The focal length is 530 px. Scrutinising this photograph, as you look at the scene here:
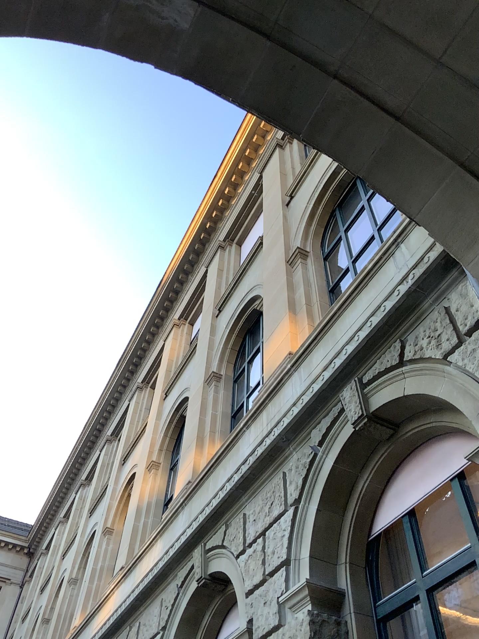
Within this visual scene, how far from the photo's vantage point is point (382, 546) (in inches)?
189

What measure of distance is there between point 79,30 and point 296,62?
44.4 inches

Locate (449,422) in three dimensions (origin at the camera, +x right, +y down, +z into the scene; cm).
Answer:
(168, 86, 424)

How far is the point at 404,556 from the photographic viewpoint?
439 cm

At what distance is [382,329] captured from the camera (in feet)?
16.2

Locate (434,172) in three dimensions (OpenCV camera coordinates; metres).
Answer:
(1.02, -0.74, 2.77)

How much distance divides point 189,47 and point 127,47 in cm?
31

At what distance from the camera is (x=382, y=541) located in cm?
481

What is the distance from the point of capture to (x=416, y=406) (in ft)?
14.5

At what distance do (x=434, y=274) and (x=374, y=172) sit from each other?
178 cm

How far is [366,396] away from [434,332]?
3.01 feet

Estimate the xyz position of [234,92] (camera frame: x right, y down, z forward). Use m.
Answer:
(-0.02, -1.18, 2.84)

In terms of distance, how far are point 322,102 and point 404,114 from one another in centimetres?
44

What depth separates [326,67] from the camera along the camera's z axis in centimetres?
282

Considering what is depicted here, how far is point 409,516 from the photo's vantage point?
4520 mm

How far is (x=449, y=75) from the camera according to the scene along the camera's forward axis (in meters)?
2.64

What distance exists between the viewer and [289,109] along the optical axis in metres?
2.92
